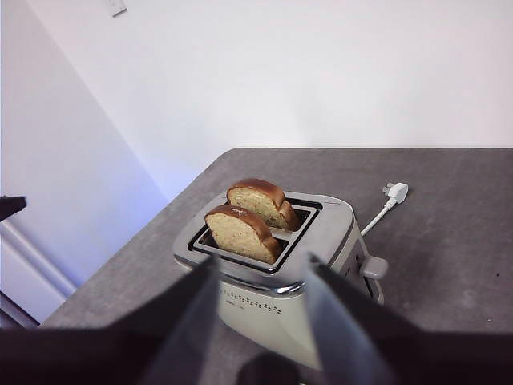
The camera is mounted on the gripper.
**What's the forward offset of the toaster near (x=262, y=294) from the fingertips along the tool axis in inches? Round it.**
8 inches.

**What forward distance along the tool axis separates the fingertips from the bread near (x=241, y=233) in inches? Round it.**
Around 11 inches forward.

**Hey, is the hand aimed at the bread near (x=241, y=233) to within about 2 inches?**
No.

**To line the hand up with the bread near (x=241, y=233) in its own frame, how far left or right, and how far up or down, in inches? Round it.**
You'd move 1 inch left and 5 inches down.

